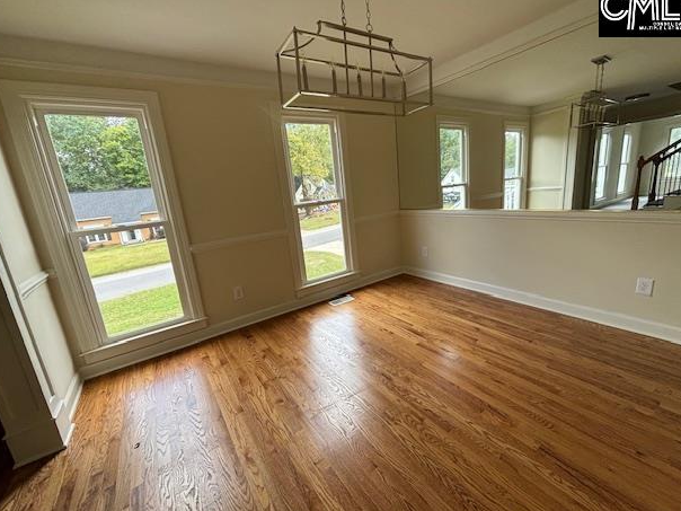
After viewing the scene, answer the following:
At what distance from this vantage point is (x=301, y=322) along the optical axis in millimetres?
2965

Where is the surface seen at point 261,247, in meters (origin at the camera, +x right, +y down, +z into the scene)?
(-0.82, -0.08, 2.99)

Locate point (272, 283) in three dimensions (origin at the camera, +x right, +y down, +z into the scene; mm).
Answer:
(-731, 303, 3110)

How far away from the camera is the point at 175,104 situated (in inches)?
94.3

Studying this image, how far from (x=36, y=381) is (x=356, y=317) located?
2.25 meters

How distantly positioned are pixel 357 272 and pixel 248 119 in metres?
2.11

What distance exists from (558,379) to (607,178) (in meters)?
1.67

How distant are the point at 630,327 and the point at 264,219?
330 centimetres

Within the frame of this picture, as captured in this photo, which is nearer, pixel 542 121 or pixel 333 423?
pixel 333 423

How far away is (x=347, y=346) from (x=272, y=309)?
1.08m

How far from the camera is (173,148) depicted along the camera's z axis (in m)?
2.42

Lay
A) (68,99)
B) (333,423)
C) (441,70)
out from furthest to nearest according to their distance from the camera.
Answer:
(441,70), (68,99), (333,423)

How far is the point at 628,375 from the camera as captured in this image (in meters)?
1.78

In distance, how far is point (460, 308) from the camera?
2.90 m

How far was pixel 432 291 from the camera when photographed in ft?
11.2

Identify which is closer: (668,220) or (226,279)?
(668,220)

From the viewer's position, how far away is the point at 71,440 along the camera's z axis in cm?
174

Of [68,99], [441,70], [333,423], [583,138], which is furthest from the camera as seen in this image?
[441,70]

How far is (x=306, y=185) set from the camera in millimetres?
3188

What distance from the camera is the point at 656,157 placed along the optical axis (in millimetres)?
2001

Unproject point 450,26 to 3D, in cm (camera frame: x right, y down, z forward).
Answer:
(85, -176, 215)

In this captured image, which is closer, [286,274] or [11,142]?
[11,142]

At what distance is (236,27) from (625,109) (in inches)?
115
